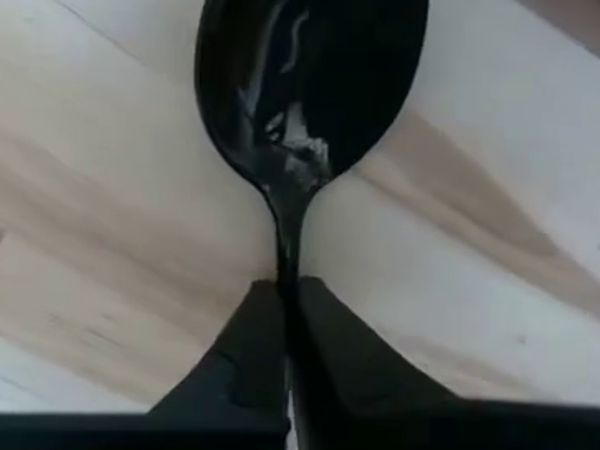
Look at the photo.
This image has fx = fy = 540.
spatial distance the black spoon near column 316, row 48 to the spot at column 390, row 240 ... 37 millimetres
more remote of the spot at column 30, row 341 and the spot at column 344, row 336 ... The spot at column 30, row 341
est. distance the spot at column 344, row 336 to the spot at column 410, row 179 ... 33 millimetres
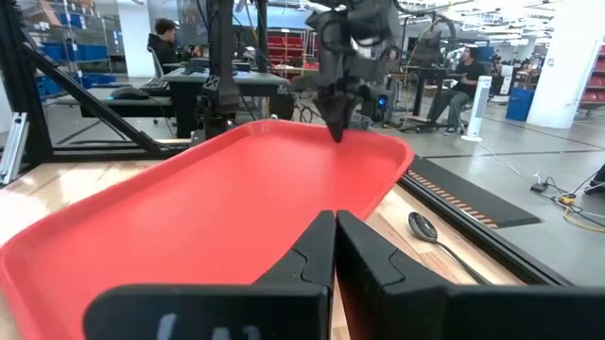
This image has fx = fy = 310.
spatial distance the black spoon near column 430, row 231 to the spot at column 136, row 126 ... 991 millimetres
more remote of the spot at column 136, row 126 and the black spoon near column 430, row 231 ... The spot at column 136, row 126
est. distance the spot at column 443, row 146 to the spot at column 573, row 254 ... 2157 millimetres
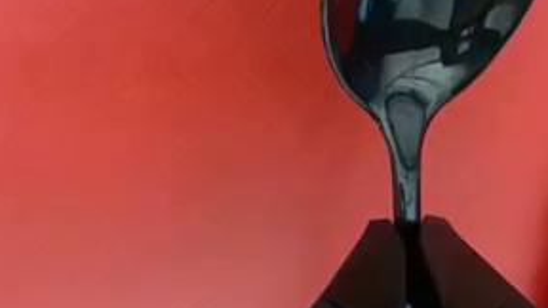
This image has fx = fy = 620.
spatial distance the spot at column 267, row 232 to the spot at column 12, row 221 ... 49 millimetres
more remote of the spot at column 406, row 52 and the spot at column 267, row 232 ... The spot at column 267, row 232
est. distance the spot at column 529, row 111 to the spot at column 402, row 240 ... 48 millimetres
